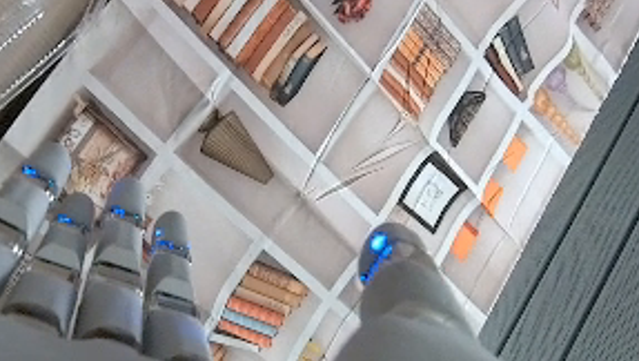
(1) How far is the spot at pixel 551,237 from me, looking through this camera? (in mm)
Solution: Depth: 1968mm.
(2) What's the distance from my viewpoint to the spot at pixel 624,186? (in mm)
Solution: 1919mm, roughly.
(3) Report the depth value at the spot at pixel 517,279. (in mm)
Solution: 1935mm from the camera.
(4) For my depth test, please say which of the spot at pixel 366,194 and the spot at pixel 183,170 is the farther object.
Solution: The spot at pixel 366,194 is further.
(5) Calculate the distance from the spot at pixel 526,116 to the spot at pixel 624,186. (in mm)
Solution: Roughly 1036mm in a straight line.
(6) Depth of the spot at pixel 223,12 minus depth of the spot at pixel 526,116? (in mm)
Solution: Something like -327mm.
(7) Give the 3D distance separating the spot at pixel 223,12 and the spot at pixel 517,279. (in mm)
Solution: About 1545mm apart.
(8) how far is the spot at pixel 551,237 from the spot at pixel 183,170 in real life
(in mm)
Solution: ~1599mm
